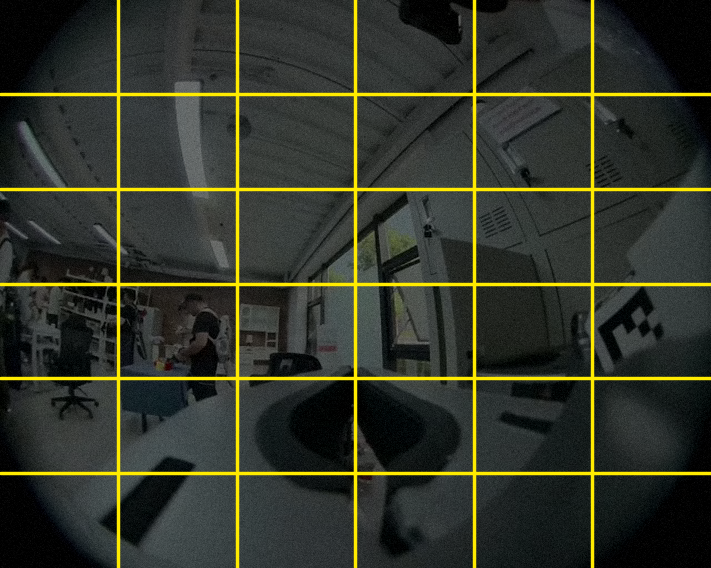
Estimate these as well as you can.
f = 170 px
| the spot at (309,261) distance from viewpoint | 330 centimeters |
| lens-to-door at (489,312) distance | 18 centimeters |
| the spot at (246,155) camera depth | 128 centimeters |
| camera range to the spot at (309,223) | 253 centimeters |
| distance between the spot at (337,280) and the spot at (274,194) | 162 centimeters |
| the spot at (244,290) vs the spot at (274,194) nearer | the spot at (274,194) |
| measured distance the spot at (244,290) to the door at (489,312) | 473 centimeters |
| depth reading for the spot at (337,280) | 285 centimeters |
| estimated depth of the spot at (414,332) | 152 centimeters |
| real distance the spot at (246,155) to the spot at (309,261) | 220 centimeters |
